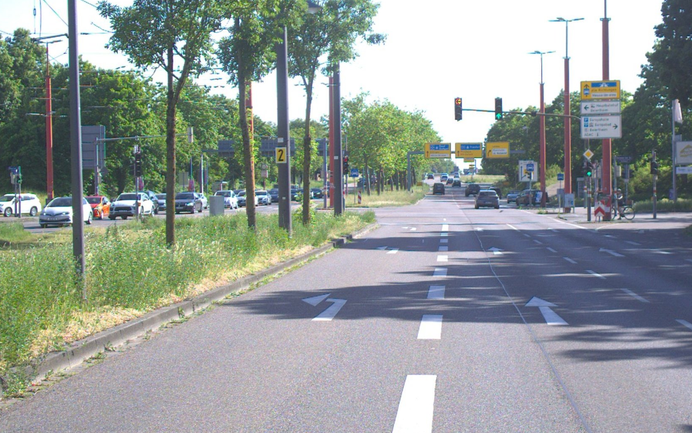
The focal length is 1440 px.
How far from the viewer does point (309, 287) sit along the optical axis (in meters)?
22.9

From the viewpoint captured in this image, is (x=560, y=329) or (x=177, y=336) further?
(x=560, y=329)

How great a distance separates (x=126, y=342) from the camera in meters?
14.0

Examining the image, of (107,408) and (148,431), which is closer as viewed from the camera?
(148,431)

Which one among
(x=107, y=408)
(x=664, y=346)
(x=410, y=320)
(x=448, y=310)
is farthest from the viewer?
(x=448, y=310)

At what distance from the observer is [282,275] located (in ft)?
84.4

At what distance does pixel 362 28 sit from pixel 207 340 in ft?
88.5

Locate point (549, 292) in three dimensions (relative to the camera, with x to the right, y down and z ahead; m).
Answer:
(3.13, 1.16, 22.23)

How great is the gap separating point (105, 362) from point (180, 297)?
4.90 metres

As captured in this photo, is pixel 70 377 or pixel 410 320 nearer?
pixel 70 377

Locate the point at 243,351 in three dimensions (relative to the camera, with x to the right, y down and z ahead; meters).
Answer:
(-0.98, 1.29, 13.83)

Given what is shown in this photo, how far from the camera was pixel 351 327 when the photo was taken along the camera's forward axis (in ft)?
53.6

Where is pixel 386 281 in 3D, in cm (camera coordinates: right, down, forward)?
(68, 110, 2469)

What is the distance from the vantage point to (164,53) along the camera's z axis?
865 inches

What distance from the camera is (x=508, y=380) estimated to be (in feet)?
38.6

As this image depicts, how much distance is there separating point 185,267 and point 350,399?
8.04 meters

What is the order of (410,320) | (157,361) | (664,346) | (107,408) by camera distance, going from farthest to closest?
(410,320) > (664,346) > (157,361) > (107,408)

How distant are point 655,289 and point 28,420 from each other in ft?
50.2

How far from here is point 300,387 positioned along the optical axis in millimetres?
11318

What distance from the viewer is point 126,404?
411 inches

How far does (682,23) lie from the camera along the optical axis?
52519mm

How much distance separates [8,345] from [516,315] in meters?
8.63

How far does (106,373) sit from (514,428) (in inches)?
157
